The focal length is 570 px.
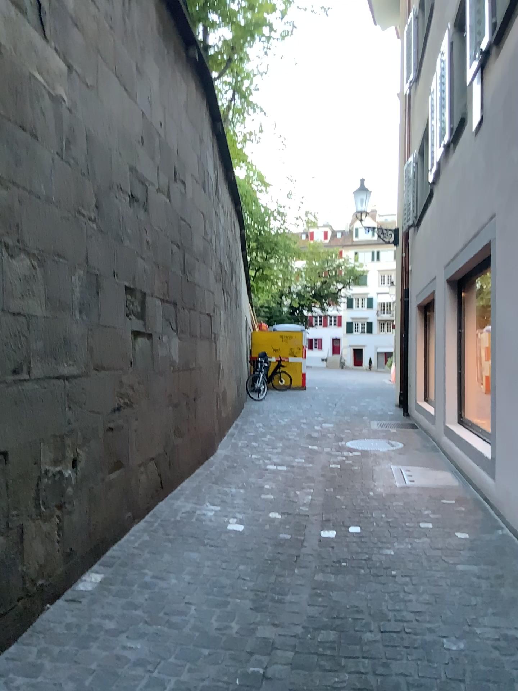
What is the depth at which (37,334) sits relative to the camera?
8.89 feet

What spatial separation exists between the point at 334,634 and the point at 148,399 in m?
2.35

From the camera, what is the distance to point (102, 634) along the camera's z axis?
252 cm

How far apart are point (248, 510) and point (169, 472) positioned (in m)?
0.94

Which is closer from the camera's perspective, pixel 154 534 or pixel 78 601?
pixel 78 601

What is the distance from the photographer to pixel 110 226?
3.69m

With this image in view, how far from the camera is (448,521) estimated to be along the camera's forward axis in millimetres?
3992

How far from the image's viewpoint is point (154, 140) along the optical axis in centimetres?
487

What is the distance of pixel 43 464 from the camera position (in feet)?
8.87

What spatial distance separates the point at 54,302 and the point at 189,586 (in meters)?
1.62

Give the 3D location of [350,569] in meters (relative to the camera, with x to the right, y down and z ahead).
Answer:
(0.52, 1.31, 3.24)

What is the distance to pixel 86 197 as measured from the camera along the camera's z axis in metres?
3.32

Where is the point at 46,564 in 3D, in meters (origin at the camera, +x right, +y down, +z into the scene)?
(-1.00, 1.06, 2.69)

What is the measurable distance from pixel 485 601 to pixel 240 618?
47.3 inches

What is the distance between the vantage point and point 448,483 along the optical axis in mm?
4969

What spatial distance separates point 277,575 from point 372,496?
1690 mm

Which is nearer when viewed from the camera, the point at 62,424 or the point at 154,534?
the point at 62,424

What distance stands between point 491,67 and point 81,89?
122 inches

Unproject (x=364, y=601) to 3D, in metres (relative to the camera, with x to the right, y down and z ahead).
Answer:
(0.53, 1.31, 2.84)

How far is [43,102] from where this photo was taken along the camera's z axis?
2.84 meters
